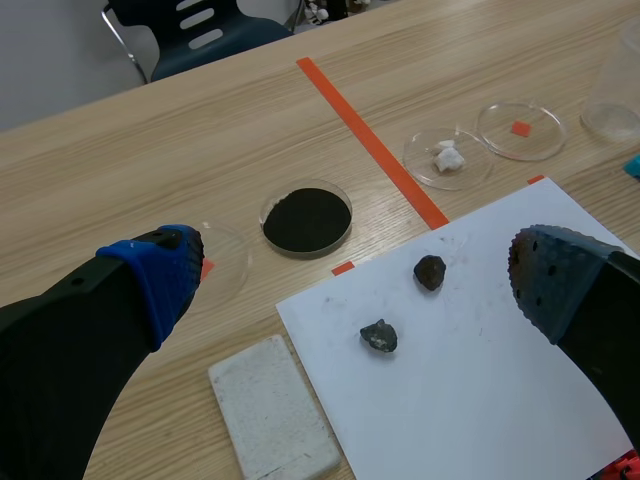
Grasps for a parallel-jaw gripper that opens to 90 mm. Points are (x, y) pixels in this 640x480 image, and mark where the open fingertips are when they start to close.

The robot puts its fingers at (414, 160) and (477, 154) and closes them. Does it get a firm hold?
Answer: Yes

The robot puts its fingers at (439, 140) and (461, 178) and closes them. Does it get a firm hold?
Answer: Yes

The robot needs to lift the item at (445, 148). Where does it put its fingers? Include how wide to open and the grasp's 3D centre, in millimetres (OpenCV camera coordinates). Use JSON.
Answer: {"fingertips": [[423, 162], [468, 156]], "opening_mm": 48, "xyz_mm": [128, -92, 409]}

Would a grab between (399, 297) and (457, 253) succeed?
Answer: Yes

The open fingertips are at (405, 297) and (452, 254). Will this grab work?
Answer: Yes

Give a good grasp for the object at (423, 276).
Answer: [[401, 266], [455, 282]]

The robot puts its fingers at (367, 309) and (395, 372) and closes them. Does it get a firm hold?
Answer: Yes

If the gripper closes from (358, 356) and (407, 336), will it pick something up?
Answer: Yes

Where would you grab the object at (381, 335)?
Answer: [[346, 335], [409, 345]]

